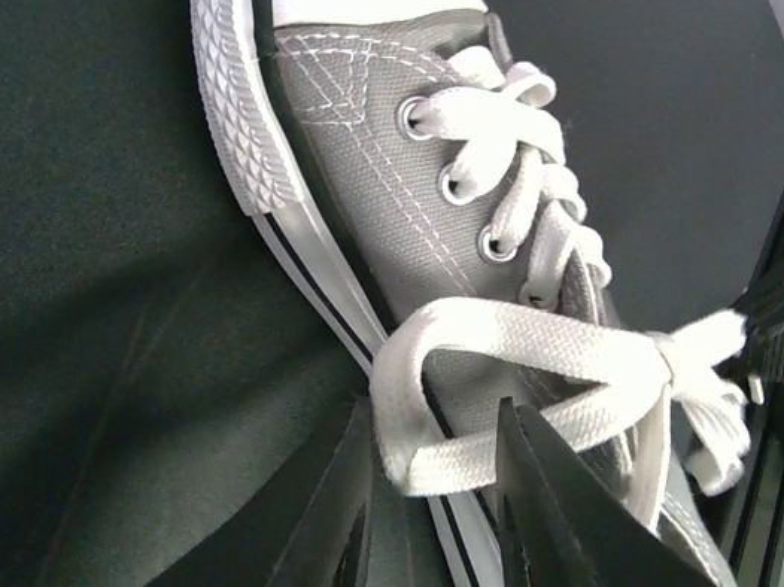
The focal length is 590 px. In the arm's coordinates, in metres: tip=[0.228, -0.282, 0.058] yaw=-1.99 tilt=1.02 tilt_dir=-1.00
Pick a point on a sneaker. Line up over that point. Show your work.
Sneaker: pixel (391, 151)
Where the gripper would land: (407, 435)
Offset right in the image ≈ -0.003 m
Offset up in the image ≈ 0.054 m
Image right, in the arm's axes = (cos(yaw), sin(yaw)) = (cos(-1.99), sin(-1.99)) = (-0.407, -0.913)
Image up, in the arm's axes = (-sin(yaw), cos(yaw)) = (0.913, -0.407)
Move = offset right · image right + offset up · image up = -0.003 · (-0.407, -0.913) + 0.054 · (0.913, -0.407) = (0.051, -0.019) m
Goal = tip + move = (0.228, -0.282) + (0.051, -0.019) = (0.279, -0.301) m
Length of the move = √(0.051² + (-0.019)²) = 0.054 m
Lined up already (within 0.02 m)? 0.054 ≥ 0.02, so no
